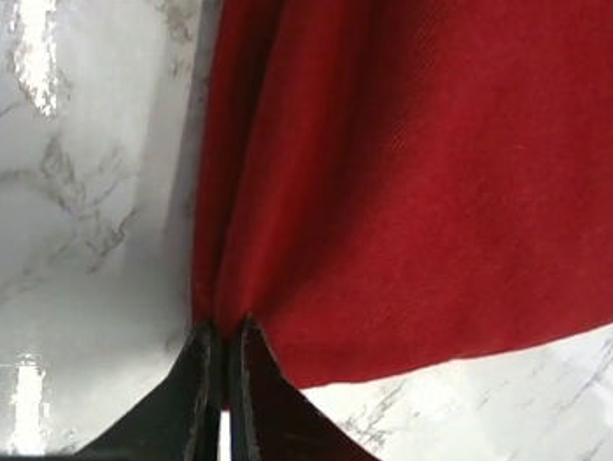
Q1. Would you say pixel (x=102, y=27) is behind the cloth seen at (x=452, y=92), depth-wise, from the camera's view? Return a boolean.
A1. false

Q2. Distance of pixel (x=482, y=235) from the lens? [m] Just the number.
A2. 0.176

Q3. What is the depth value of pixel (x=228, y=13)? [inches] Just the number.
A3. 4.7

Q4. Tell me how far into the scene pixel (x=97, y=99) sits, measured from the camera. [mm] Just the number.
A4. 113

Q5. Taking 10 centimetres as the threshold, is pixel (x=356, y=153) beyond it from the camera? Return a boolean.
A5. true

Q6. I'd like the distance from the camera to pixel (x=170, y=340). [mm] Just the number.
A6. 149

